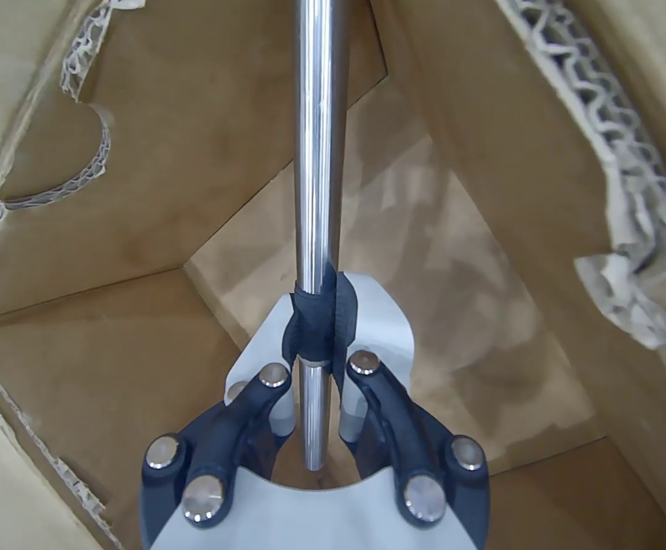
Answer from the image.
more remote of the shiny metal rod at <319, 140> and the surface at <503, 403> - The surface at <503, 403>
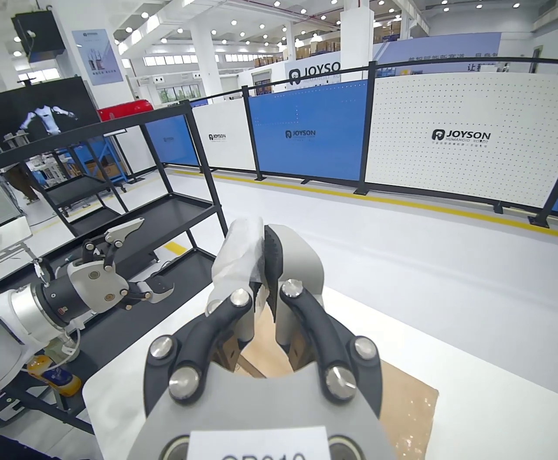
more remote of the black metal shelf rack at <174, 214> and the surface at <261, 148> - The surface at <261, 148>
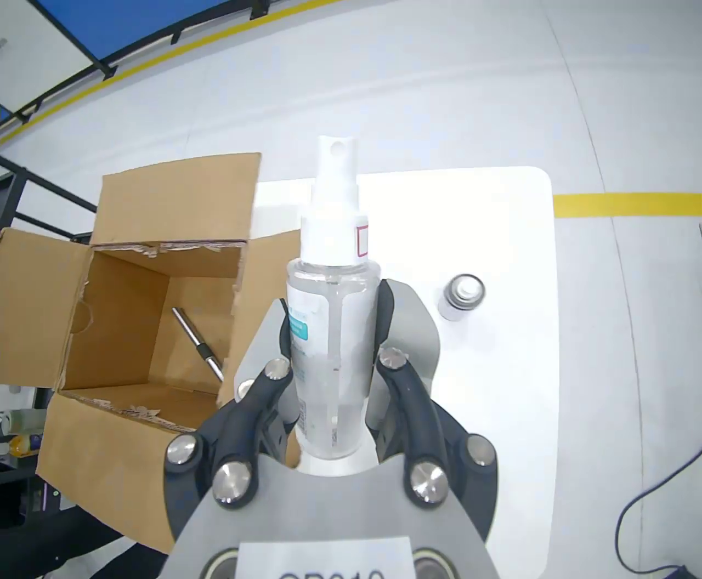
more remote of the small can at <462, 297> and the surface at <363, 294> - The small can at <462, 297>
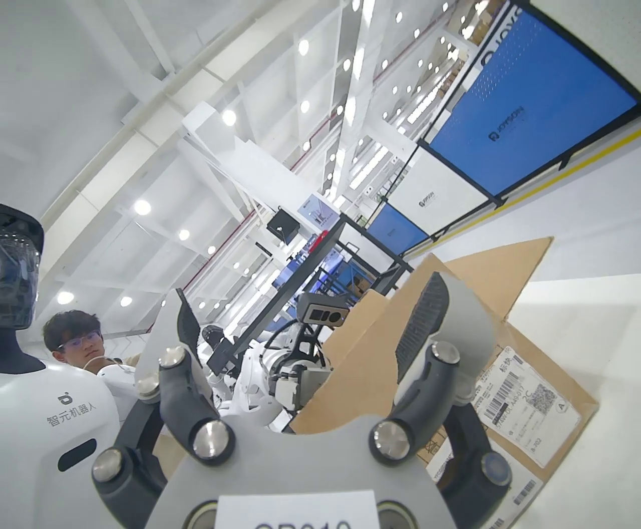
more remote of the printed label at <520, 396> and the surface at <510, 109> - The surface at <510, 109>
